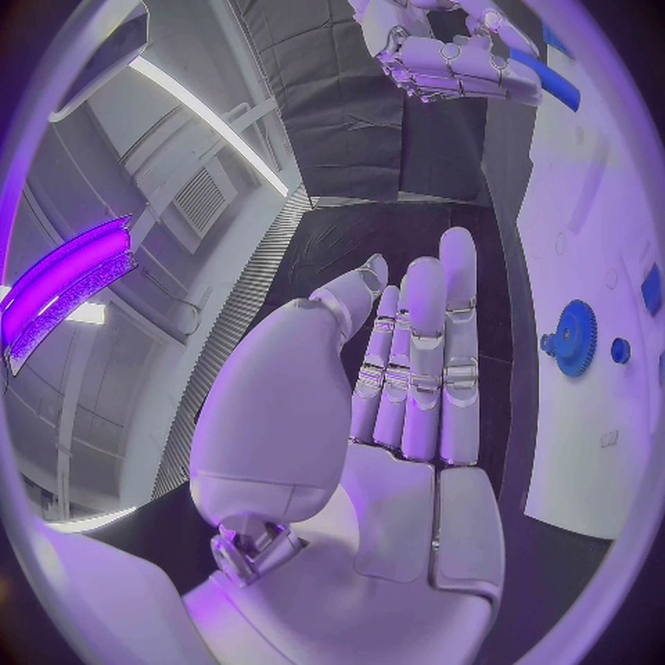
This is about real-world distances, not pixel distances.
Going straight from the spot at (320, 198) to the spot at (194, 363) covers 137.6 cm.
The spot at (363, 334) is at a depth of 76.4 cm.
For the spot at (437, 182) versus the spot at (194, 363), the deeper object is the spot at (194, 363).
For the spot at (207, 365) versus the spot at (281, 171), closer to the camera is the spot at (207, 365).
The segment joining the spot at (281, 171) and the spot at (363, 334) has a length of 233.4 cm.
The estimated distance from the spot at (207, 365) to the spot at (172, 230) is 97.8 cm.
